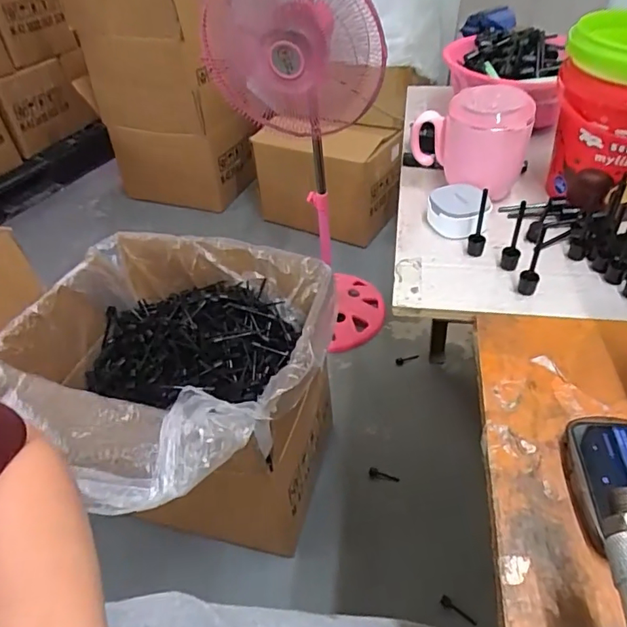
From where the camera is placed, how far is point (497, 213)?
0.481 meters

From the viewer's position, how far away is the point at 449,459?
1.041 meters

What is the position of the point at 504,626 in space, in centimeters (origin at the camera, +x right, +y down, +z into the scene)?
(9.0, 14.6, 23.8)

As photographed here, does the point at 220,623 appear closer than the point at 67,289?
Yes

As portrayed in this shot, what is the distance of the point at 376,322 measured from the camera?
1.361 metres

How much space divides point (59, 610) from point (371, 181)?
1419 millimetres

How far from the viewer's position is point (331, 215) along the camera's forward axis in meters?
1.611

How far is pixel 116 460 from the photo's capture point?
0.615m

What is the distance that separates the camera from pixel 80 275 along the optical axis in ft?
2.954

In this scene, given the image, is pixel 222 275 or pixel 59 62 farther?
pixel 59 62

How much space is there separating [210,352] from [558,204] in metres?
0.589

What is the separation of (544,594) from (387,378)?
1.006m

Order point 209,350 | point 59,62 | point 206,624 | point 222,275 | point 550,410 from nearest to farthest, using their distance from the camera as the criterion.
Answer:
point 550,410 < point 206,624 < point 209,350 < point 222,275 < point 59,62

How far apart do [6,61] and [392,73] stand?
148.1 cm

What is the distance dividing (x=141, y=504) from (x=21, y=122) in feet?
6.469

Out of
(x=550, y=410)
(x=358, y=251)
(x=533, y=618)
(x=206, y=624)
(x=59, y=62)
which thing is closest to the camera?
(x=533, y=618)

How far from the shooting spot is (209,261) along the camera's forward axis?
95.3cm

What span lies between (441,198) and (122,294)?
75.7cm

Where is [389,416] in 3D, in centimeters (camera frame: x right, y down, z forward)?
(17.4, 23.0, 114.5)

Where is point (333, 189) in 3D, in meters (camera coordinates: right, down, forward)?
(0.062, -0.382, 1.517)

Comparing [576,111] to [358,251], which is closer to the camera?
[576,111]

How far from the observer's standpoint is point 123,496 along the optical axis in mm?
587

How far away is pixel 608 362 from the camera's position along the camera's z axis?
338 millimetres
